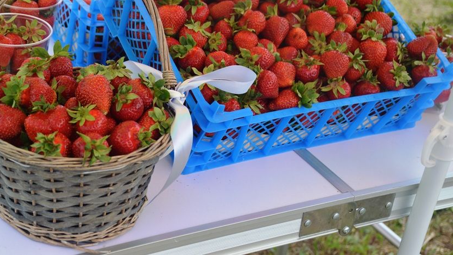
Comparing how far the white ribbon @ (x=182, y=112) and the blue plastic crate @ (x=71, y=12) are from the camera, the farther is the blue plastic crate.
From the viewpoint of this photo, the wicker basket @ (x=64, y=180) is 828 millimeters away.
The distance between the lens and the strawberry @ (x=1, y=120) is 849 millimeters.
